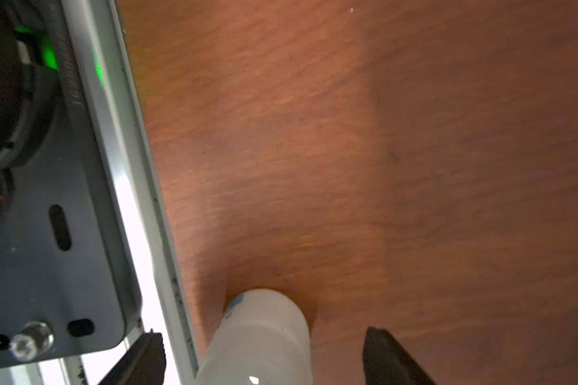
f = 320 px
Estimate the sideways and vertical offset of the metal rail near column 129, row 207 from the gripper's line of sight. Give it in mm.
Answer:
Left by 52 millimeters and up by 27 millimeters.
If the end effector travels 70 millimeters straight along where it's pointed, does it stop short of the metal rail near column 129, row 207?
Answer:
No.
Where is the white paint can near column 255, row 375 left-right relative to the gripper fingers, and how far, in mm?
Answer:
Left by 4 millimeters.
